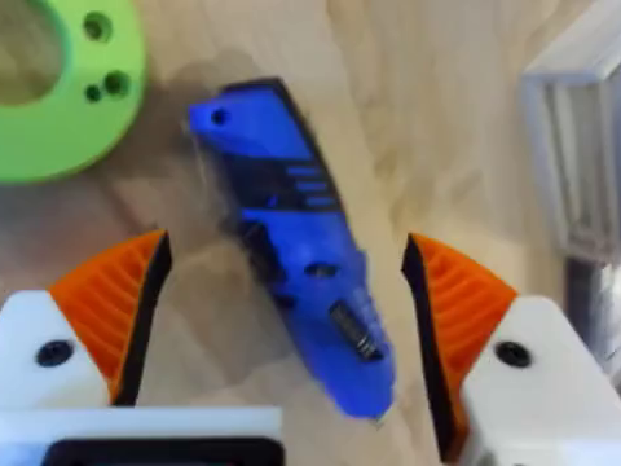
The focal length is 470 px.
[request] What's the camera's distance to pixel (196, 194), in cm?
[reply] Roughly 21.2 centimeters from the viewpoint.
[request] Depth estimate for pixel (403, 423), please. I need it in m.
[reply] 0.365 meters.
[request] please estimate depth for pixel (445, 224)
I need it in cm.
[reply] Its depth is about 33.4 centimeters.
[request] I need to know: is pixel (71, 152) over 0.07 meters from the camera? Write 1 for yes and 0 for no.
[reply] 1
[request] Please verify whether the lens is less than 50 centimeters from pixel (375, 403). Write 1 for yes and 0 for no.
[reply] 1
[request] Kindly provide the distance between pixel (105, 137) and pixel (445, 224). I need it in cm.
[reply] The distance is about 23.9 centimeters.
